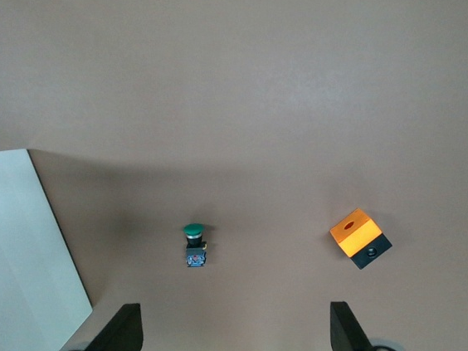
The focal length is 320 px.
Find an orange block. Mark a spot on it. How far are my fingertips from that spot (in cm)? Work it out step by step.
Where the fingertips would meet: pixel (235, 308), depth ≈ 16.4 cm
Orange block: pixel (357, 231), depth ≈ 55.3 cm
Forward = object depth - fingertip depth = 55.3 - 16.4 = 38.9 cm
Right of the fingertips ≈ 18.4 cm
Down from the fingertips ≈ 0.9 cm
Total distance = √(forward² + right² + down²) = √(38.9² + 18.4² + 0.9²) = 43.0 cm
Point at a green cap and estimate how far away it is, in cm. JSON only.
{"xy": [192, 229], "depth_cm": 60.8}
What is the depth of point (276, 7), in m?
0.544
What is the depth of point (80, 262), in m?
0.651
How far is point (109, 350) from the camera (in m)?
0.117
